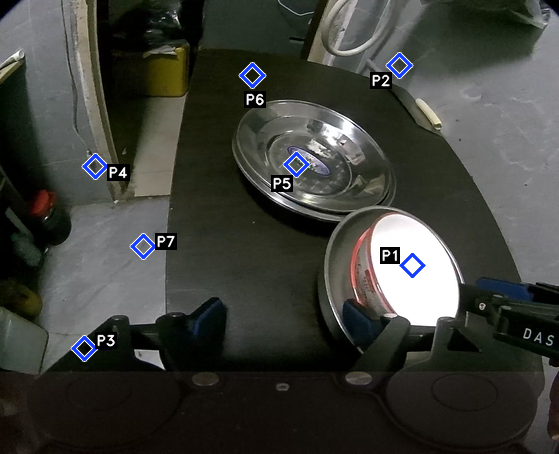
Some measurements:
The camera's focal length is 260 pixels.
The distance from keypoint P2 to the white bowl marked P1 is 642 mm.
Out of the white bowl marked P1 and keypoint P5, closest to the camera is the white bowl marked P1.
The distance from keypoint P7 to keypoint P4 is 390 mm.
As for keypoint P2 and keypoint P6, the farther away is keypoint P2.
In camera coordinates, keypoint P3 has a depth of 66 mm.
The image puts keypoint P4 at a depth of 820 mm.
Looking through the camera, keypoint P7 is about 953 mm away.
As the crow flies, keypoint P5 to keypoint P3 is 235 mm.
